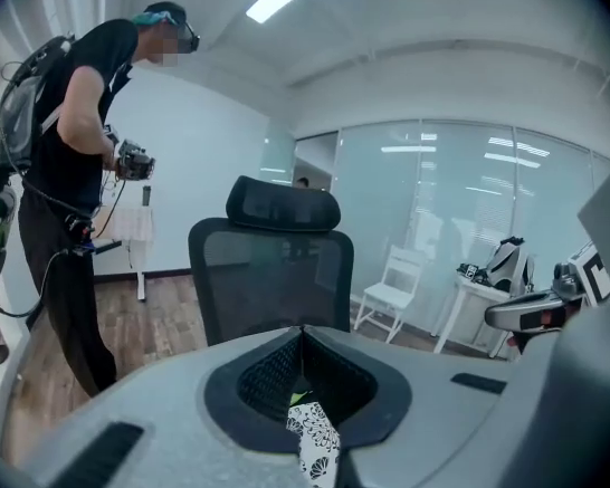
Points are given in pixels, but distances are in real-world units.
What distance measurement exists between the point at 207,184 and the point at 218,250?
1.914m

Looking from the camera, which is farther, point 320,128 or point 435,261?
point 320,128

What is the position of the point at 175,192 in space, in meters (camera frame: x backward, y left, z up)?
(-1.575, 1.459, 0.588)

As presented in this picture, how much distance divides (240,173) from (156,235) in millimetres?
1333

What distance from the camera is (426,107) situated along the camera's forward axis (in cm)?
141.2

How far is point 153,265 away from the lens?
1543 millimetres

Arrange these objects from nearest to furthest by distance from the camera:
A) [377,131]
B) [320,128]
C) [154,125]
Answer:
[154,125] → [377,131] → [320,128]

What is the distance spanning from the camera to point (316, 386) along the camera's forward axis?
87 millimetres

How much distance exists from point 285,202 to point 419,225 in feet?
5.620

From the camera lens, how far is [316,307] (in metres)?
0.494

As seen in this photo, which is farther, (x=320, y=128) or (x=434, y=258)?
(x=320, y=128)

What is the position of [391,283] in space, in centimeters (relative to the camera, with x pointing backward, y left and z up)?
(-172.8, -94.6, -42.6)

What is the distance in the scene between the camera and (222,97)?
65.72 inches

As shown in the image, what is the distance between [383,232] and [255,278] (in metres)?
1.830

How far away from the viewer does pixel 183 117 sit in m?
1.402

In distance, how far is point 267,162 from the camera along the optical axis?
2428 mm

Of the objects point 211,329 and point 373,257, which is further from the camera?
point 373,257

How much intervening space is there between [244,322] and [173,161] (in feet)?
6.691

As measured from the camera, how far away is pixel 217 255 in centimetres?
38.0

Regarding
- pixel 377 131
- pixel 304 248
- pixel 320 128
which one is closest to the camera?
pixel 304 248

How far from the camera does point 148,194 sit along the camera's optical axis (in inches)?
51.87

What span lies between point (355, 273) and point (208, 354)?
2.207 metres

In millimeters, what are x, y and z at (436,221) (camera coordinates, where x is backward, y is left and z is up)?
(-1517, -1360, 227)
